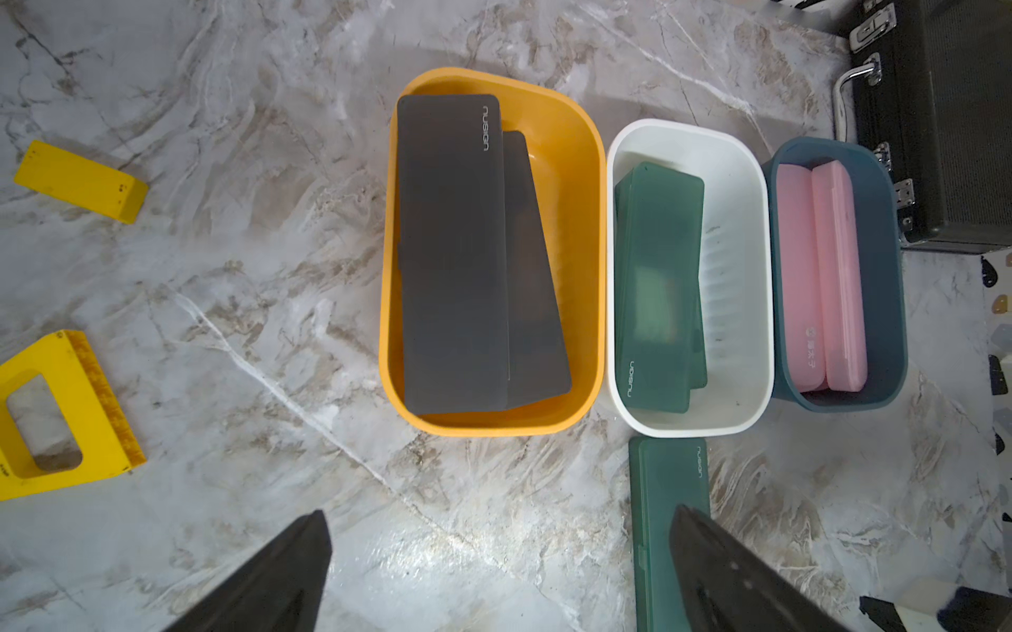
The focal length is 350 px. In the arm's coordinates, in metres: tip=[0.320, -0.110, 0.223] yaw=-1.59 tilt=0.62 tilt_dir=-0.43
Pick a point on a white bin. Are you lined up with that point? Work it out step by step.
White bin: pixel (708, 154)
Spot straight below the gripper: (440, 432)
Offset right in the picture ≈ 0.238 m
Offset up in the picture ≈ 0.218 m
Picture right, in the arm's axes = (cos(yaw), sin(yaw)) = (cos(-1.59), sin(-1.59)) = (-0.019, -1.000)
Picture up, in the arm's axes = (-sin(yaw), cos(yaw)) = (1.000, -0.019)
Move = offset right × picture right + offset up × picture up = 0.238 × (-0.019, -1.000) + 0.218 × (1.000, -0.019) = (0.213, -0.242) m
Goal = tip + move = (0.320, -0.110) + (0.213, -0.242) = (0.533, -0.352) m
Distance to move = √(0.213² + (-0.242)²) = 0.322 m
Lined up (within 0.02 m)? 0.322 ≥ 0.02, so no
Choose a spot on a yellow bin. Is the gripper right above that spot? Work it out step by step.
Yellow bin: pixel (553, 121)
Spot straight below the gripper: (440, 432)
Offset right in the picture ≈ 0.090 m
Offset up in the picture ≈ 0.226 m
Picture right, in the arm's axes = (cos(yaw), sin(yaw)) = (cos(-1.59), sin(-1.59)) = (-0.019, -1.000)
Picture up, in the arm's axes = (-sin(yaw), cos(yaw)) = (1.000, -0.019)
Move = offset right × picture right + offset up × picture up = 0.090 × (-0.019, -1.000) + 0.226 × (1.000, -0.019) = (0.224, -0.094) m
Goal = tip + move = (0.320, -0.110) + (0.224, -0.094) = (0.544, -0.204) m
Distance to move = √(0.224² + (-0.094)²) = 0.243 m
Lined up (within 0.02 m)? 0.243 ≥ 0.02, so no
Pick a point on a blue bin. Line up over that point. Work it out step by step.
Blue bin: pixel (809, 152)
Spot straight below the gripper: (440, 432)
Offset right in the picture ≈ 0.350 m
Offset up in the picture ≈ 0.232 m
Picture right, in the arm's axes = (cos(yaw), sin(yaw)) = (cos(-1.59), sin(-1.59)) = (-0.019, -1.000)
Picture up, in the arm's axes = (-sin(yaw), cos(yaw)) = (1.000, -0.019)
Move = offset right × picture right + offset up × picture up = 0.350 × (-0.019, -1.000) + 0.232 × (1.000, -0.019) = (0.225, -0.354) m
Goal = tip + move = (0.320, -0.110) + (0.225, -0.354) = (0.545, -0.464) m
Distance to move = √(0.225² + (-0.354)²) = 0.419 m
Lined up to begin with (within 0.02 m)? 0.419 ≥ 0.02, so no
